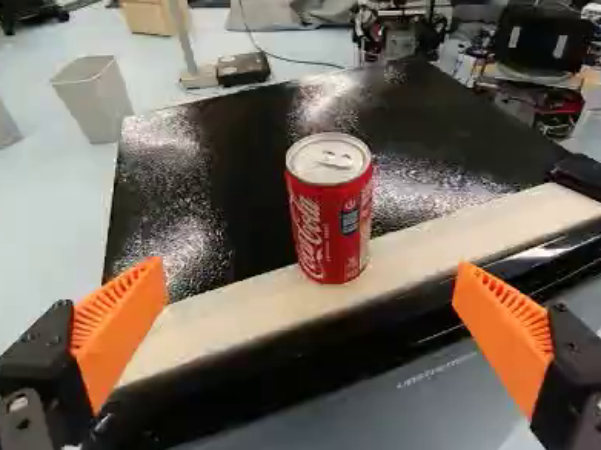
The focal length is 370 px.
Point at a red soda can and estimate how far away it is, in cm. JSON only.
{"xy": [329, 218], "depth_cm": 23.6}
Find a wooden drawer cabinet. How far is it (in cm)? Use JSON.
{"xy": [148, 0], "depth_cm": 316.7}
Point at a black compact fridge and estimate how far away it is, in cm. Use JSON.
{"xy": [192, 188], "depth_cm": 38.9}
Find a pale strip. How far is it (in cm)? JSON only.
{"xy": [208, 332], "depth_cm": 26.6}
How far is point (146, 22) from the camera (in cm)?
333.7
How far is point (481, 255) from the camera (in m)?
0.294
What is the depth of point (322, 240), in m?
0.251
